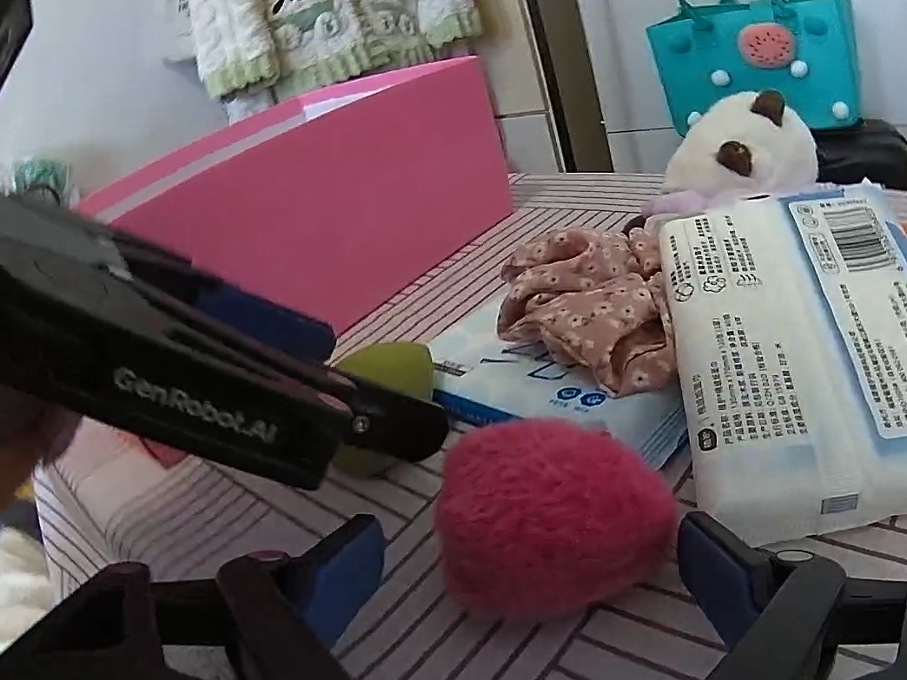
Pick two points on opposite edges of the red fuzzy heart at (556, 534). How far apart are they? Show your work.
Real span ≈ 4.9 cm
Opposite edges: (556, 419), (556, 620)
Apparent span = 620 - 419 = 201 px
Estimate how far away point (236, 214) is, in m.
0.27
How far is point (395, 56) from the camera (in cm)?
110.0
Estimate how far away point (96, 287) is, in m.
0.11
